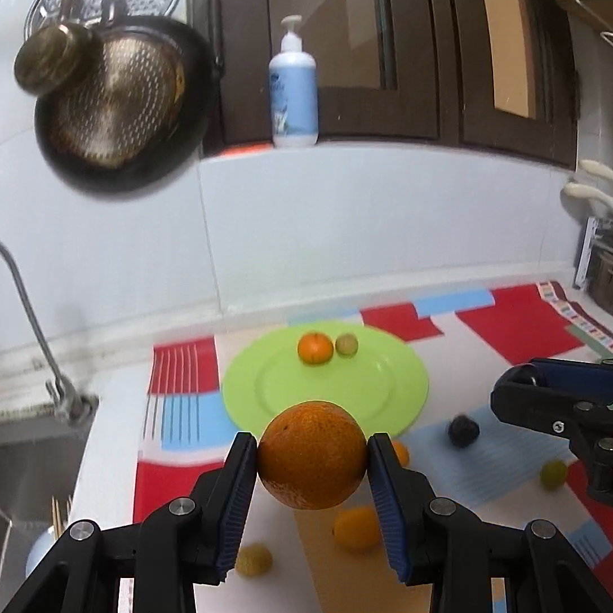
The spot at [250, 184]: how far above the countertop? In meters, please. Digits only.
0.203
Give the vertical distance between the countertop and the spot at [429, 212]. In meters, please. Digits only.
0.147
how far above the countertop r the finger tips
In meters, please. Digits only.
0.141
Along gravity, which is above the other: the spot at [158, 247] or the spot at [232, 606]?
spot at [158, 247]
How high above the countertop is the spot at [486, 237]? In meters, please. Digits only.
0.105
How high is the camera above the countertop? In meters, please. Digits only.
0.244
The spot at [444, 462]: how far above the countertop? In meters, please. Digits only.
0.000
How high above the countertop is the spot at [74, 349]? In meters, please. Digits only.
0.039
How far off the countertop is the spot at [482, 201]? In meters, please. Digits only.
0.165
